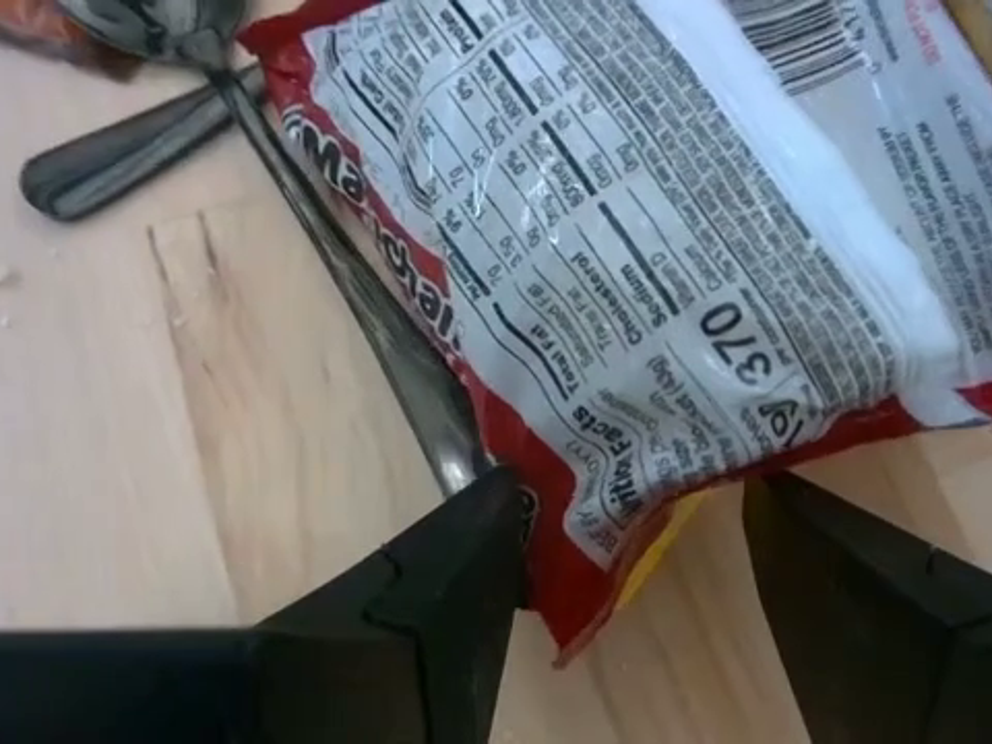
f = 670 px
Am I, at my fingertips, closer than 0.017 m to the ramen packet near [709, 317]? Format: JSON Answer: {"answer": false}
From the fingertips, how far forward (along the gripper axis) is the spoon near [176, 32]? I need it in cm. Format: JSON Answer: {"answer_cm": 6.1}
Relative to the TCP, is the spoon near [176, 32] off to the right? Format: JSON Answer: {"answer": false}
